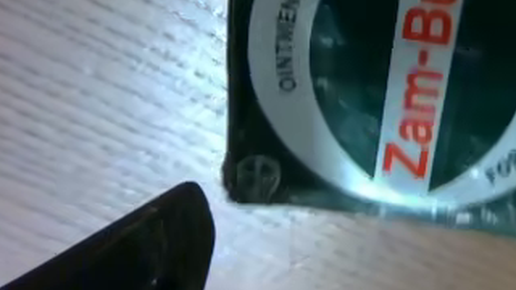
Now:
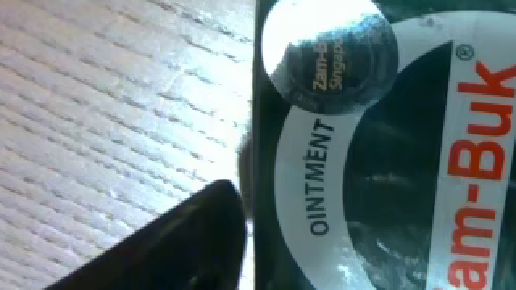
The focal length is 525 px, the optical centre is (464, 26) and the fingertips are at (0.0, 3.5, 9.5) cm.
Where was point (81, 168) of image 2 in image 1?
[55, 45]
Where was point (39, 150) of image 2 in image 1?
[13, 27]
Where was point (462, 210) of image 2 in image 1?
[414, 71]
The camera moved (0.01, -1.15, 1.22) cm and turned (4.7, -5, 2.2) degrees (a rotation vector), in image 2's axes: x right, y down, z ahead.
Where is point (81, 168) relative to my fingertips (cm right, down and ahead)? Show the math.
Same point in image 1: (55, 45)
Lens distortion: small
Without the rotation = (55, 45) rotated by (-4.7, 5, -2.2) degrees = (123, 100)
Disparity in y = 100 - 168 = -68 px
Pixels from centre = 100 - 26 = 74 px
Depth = (focal length * move down - pixels from centre * move ahead) / disparity = (525 * (-1.15) - 74 * 1.22) / (-68) = (-603.75 - 90.28) / (-68) = -694.03 / (-68) = 10.2 cm
Right of the camera = (x - centre x) * depth / focal length = (81 - 464) * 10.2 / 525 = -7.4 cm
Down from the camera = (y - centre y) * depth / focal length = (168 - 26) * 10.2 / 525 = 2.8 cm
From the fingertips = (right, down, depth) - fingertips = (-7.4, 2.8, 10.2) - (0.0, 3.5, 9.5) = (-7.4, -0.7, 0.7) cm
If I closed now, would that point be between the fingertips? no
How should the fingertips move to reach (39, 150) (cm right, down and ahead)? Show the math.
Same point in image 1: (13, 27)
Lens distortion: small
Without the rotation = (13, 27) rotated by (-4.7, 5, -2.2) degrees = (87, 84)
Disparity in y = 84 - 150 = -66 px
Pixels from centre = 84 - 26 = 58 px
Depth = (focal length * move down - pixels from centre * move ahead) / disparity = (525 * (-1.15) - 58 * 1.22) / (-66) = (-603.75 - 70.76) / (-66) = -674.51 / (-66) = 10.2 cm
Right of the camera = (x - centre x) * depth / focal length = (39 - 464) * 10.2 / 525 = -8.3 cm
Down from the camera = (y - centre y) * depth / focal length = (150 - 26) * 10.2 / 525 = 2.4 cm
From the fingertips = (right, down, depth) - fingertips = (-8.3, 2.4, 10.2) - (0.0, 3.5, 9.5) = (-8.3, -1.1, 0.7) cm
If I closed now, would that point be between the fingertips? no
